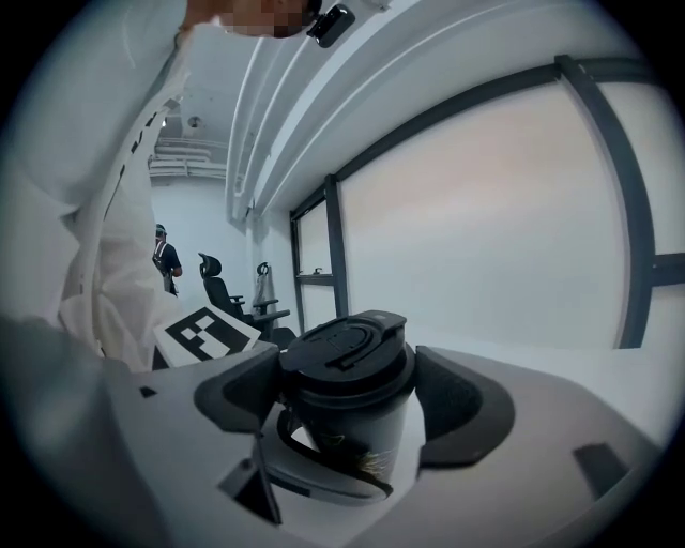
Q: Depth reading at the spot at (270, 253)? Roughly is fine.
A: 2.1 metres
Q: What's the camera depth reading for the lid? Roughly is fine.
A: 0.1 metres
Q: Could you figure out which of the spot at (326, 210) and the spot at (467, 221) is farther away?
A: The spot at (326, 210)
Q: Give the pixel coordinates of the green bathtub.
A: Not in view
